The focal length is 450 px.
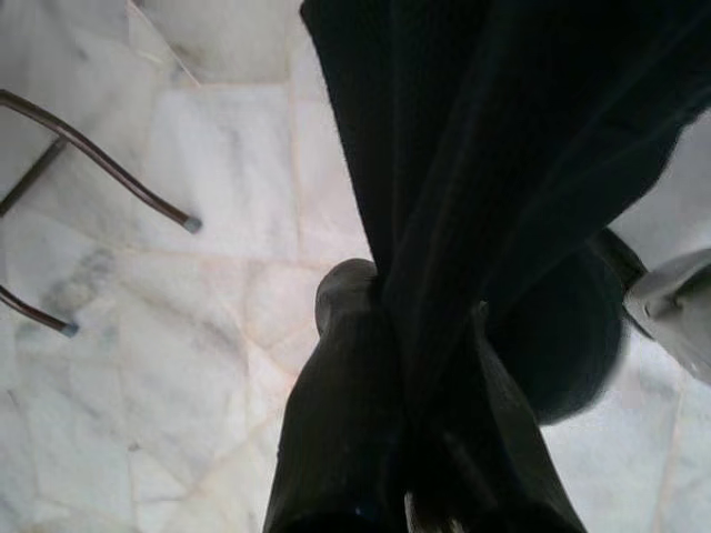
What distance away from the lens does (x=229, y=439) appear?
86.3cm

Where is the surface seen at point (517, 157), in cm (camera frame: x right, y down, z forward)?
(2.4, -1.7, 6.5)

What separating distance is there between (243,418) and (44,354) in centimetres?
49.4

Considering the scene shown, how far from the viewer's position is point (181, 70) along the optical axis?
757mm

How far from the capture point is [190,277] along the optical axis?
81.9 centimetres

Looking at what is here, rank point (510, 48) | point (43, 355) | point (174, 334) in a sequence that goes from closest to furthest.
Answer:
point (510, 48) → point (174, 334) → point (43, 355)

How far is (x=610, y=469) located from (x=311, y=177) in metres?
0.610

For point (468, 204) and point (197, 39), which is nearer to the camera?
point (468, 204)

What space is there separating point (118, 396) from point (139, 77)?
2.063 ft

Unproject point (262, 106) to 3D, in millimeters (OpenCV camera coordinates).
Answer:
(-144, -265, 714)

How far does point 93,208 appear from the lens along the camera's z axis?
0.861 m

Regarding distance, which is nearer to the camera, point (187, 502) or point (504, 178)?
point (504, 178)

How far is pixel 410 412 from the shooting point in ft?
0.196

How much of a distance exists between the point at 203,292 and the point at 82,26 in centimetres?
53.3

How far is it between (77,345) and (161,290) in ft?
0.863

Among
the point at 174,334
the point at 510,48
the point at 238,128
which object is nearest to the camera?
the point at 510,48

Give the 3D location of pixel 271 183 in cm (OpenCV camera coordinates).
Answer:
(-13.2, -14.3, 73.3)

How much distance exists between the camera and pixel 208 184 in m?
0.775

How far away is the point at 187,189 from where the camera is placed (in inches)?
31.10

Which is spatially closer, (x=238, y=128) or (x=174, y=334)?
(x=238, y=128)

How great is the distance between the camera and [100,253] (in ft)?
2.880

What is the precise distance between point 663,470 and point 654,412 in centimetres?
8.4

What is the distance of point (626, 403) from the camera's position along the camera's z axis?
0.605 metres
